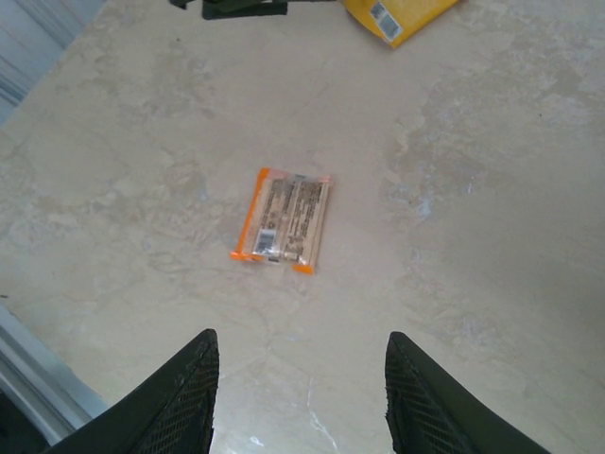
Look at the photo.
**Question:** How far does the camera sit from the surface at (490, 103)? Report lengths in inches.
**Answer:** 14.0

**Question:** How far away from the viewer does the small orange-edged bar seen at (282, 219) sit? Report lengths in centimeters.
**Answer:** 34.6

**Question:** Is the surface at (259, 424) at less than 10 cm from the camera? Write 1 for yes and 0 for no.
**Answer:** 0

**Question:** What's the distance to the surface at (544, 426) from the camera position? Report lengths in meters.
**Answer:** 0.264

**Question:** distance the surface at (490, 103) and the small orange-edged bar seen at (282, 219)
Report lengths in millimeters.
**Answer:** 229

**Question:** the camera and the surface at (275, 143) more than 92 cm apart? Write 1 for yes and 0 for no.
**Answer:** 0

